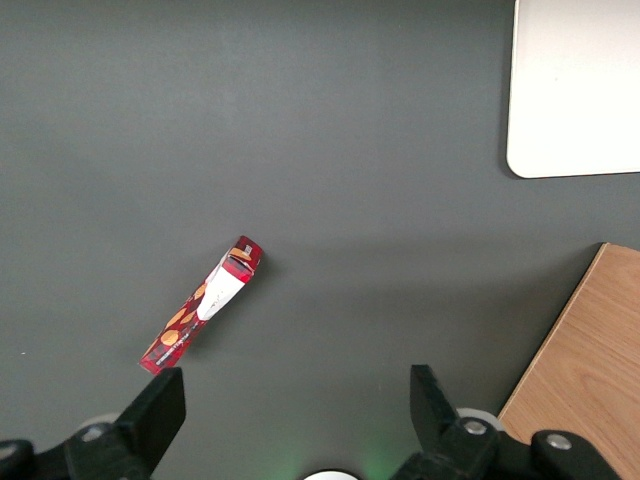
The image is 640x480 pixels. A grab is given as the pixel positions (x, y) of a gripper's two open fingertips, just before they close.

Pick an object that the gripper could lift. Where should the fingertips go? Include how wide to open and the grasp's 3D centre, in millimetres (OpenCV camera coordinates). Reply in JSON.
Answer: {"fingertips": [[189, 289], [222, 329]], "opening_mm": 74, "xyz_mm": [-162, 89, 536]}

